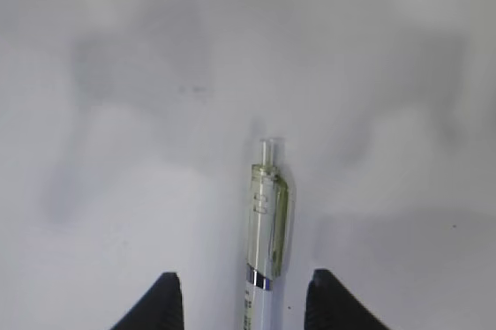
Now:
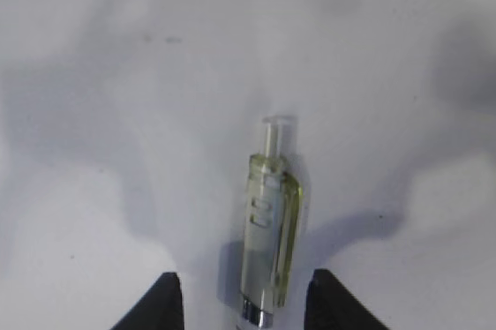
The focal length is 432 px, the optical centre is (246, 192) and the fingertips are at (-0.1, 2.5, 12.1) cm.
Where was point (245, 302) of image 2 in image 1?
[252, 271]
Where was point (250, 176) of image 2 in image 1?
[252, 179]
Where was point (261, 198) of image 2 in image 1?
[261, 193]
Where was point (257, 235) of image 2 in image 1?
[258, 219]
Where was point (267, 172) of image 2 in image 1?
[264, 174]
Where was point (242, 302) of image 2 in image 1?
[249, 271]
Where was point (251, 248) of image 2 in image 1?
[254, 230]
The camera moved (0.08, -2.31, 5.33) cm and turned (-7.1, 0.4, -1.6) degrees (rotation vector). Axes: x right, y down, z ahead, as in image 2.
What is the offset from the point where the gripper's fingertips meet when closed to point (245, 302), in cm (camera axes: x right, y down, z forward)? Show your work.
Same point in image 1: (252, 271)
Lens distortion: small
Without the rotation = (252, 271) rotated by (7.1, -0.4, 1.6) degrees = (247, 217)
Disparity in y = 217 − 302 = -85 px
Pixels from centre = 217 − 192 = 25 px
Depth = (focal length × move down − pixels from centre × move ahead) / disparity = (432 × (-2.31) − 25 × 5.33) / (-85) = (-997.92 − 133.25) / (-85) = -1131.17 / (-85) = 13.3 cm
Right of the camera = (x − centre x) × depth / focal length = (245 − 246) × 13.3 / 432 = 0.0 cm
Down from the camera = (y − centre y) × depth / focal length = (302 − 192) × 13.3 / 432 = 3.4 cm
Offset = (right, down, depth) − fingertips = (0.0, 3.4, 13.3) − (-0.1, 2.5, 12.1) = (0.1, 0.9, 1.2) cm
Between the fingers? maybe
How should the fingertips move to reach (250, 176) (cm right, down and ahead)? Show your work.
Same point in image 1: (252, 179)
Lens distortion: small
Without the rotation = (252, 179) rotated by (7.1, -0.4, 1.6) degrees = (250, 125)
Disparity in y = 125 − 176 = -51 px
Pixels from centre = 125 − 192 = -67 px
Depth = (focal length × move down − pixels from centre × move ahead) / disparity = (432 × (-2.31) − (-67) × 5.33) / (-51) = (-997.92 − (-357.11)) / (-51) = -640.81 / (-51) = 12.6 cm
Right of the camera = (x − centre x) × depth / focal length = (250 − 246) × 12.6 / 432 = 0.1 cm
Down from the camera = (y − centre y) × depth / focal length = (176 − 192) × 12.6 / 432 = -0.5 cm
Offset = (right, down, depth) − fingertips = (0.1, -0.5, 12.6) − (-0.1, 2.5, 12.1) = (0.2, -3.0, 0.5) cm
Between the fingers? no
